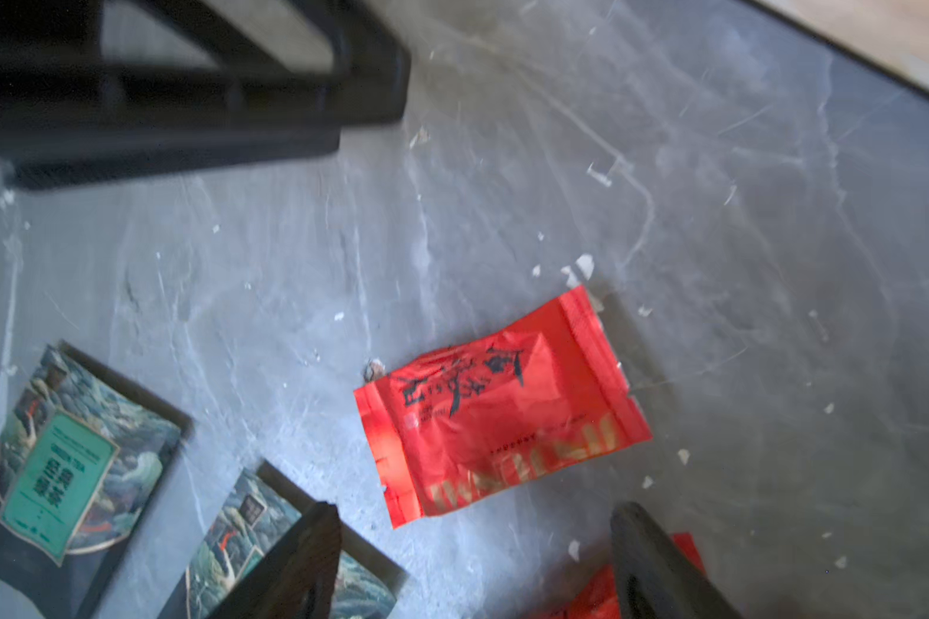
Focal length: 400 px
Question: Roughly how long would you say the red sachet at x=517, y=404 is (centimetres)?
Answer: 10.0 centimetres

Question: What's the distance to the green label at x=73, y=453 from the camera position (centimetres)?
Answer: 17.3 centimetres

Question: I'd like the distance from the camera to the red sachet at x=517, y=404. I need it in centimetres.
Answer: 14.7 centimetres

